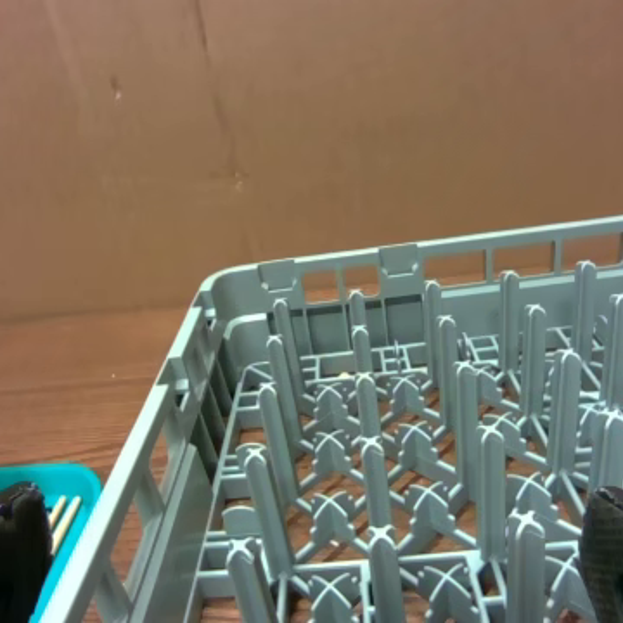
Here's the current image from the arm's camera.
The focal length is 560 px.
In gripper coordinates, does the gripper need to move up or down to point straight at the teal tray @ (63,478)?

down

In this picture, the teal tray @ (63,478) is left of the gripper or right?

left

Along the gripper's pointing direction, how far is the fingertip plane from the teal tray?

226 millimetres

